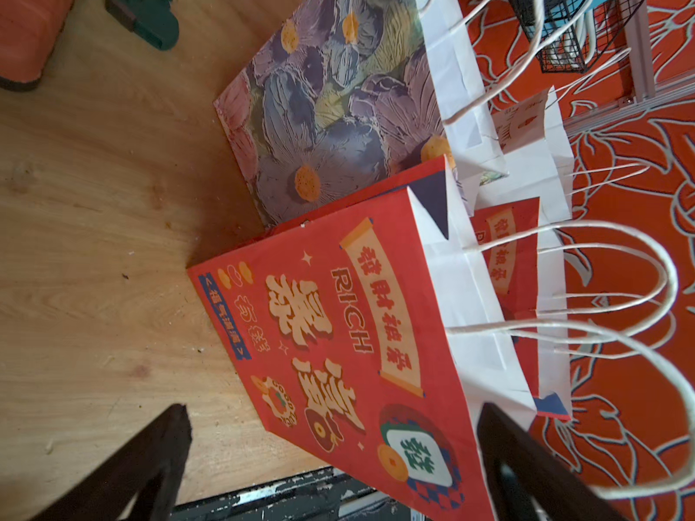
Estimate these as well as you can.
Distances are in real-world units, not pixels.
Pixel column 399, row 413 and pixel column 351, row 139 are 206mm apart.
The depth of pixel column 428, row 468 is 201mm.
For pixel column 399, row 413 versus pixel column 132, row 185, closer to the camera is pixel column 399, row 413.
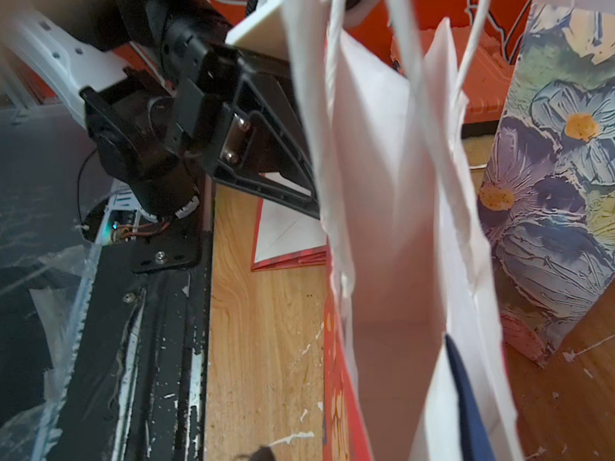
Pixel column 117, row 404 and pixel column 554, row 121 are 407mm apart.
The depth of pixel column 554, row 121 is 202mm.
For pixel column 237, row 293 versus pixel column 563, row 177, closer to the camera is pixel column 563, row 177.
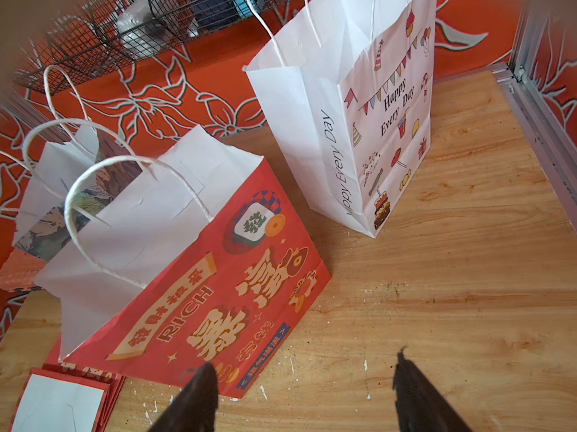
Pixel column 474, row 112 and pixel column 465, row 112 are 15mm apart.
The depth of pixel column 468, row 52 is 595mm.
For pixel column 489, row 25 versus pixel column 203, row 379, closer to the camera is pixel column 203, row 379.
